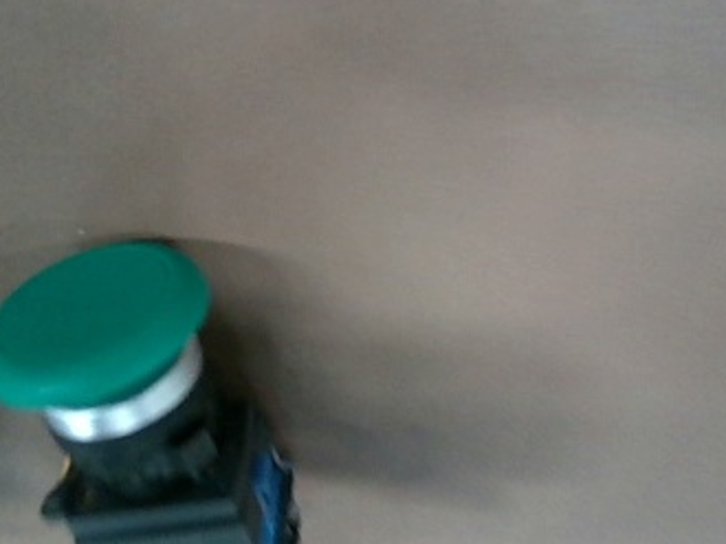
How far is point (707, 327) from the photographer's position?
0.16 metres

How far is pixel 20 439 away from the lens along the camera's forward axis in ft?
0.59

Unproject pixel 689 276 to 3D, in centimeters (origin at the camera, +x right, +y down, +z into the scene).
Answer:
(6.1, 0.1, 15.7)

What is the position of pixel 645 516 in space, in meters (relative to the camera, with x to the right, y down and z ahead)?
(0.064, 0.055, 0.191)

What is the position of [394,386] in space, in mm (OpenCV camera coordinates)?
(6, 23, 172)

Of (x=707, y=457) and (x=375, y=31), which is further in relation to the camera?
(x=707, y=457)

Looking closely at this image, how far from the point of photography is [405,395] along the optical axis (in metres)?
0.17

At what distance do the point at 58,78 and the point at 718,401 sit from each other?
0.457ft

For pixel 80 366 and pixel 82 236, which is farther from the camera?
pixel 82 236

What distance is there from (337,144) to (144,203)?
0.119 feet

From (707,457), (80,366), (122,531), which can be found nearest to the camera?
(80,366)

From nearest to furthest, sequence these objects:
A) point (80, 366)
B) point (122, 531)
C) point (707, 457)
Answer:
1. point (80, 366)
2. point (122, 531)
3. point (707, 457)

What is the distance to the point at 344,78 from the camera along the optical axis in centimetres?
13.8

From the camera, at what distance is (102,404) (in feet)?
0.44

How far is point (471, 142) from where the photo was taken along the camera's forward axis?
0.14 m

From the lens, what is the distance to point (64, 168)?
0.483ft

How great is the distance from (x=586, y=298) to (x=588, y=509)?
5.8 centimetres

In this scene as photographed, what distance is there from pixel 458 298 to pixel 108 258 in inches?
2.51

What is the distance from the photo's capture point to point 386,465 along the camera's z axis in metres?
0.18

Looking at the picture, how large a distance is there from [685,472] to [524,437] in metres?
0.04

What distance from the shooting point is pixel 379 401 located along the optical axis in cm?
17.4

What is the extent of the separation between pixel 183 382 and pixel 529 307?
0.07 metres

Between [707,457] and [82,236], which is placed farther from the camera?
[707,457]
